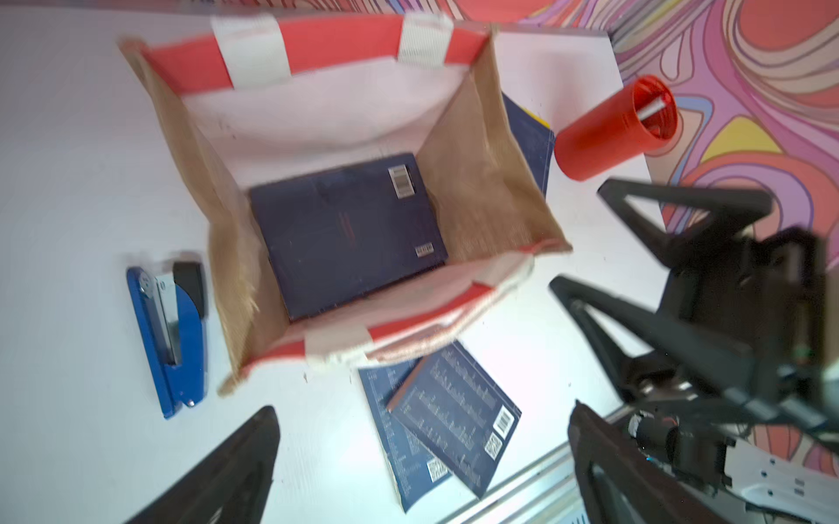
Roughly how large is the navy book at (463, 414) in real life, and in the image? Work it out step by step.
Actual size ≈ 19.1 cm
Opposite edges: (414, 368), (503, 452)
Apparent size = √((503 − 414)² + (452 − 368)²) = 122 px
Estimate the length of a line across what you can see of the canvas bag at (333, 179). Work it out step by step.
Actual size ≈ 22.1 cm
Opposite edges: (206, 216), (509, 129)
Apparent size = √((509 − 206)² + (216 − 129)²) = 315 px
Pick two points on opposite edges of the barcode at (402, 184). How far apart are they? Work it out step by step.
Actual size ≈ 4.0 cm
Opposite edges: (396, 166), (406, 196)
Apparent size = √((406 − 396)² + (196 − 166)²) = 32 px
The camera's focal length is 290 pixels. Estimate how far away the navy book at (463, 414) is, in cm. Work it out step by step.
Depth = focal length × actual size ÷ apparent size = 290 × 19.1 ÷ 122 = 45.4 cm
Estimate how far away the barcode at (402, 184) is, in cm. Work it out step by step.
Depth = focal length × actual size ÷ apparent size = 290 × 4.0 ÷ 32 = 36.2 cm
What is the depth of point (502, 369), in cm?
47.1
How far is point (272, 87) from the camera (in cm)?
21.1
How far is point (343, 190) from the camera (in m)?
0.365
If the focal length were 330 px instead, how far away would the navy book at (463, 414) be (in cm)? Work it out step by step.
Depth = focal length × actual size ÷ apparent size = 330 × 19.1 ÷ 122 = 51.7 cm
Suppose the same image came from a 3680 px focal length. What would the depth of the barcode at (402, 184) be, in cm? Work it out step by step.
Depth = focal length × actual size ÷ apparent size = 3680 × 4.0 ÷ 32 = 460.0 cm
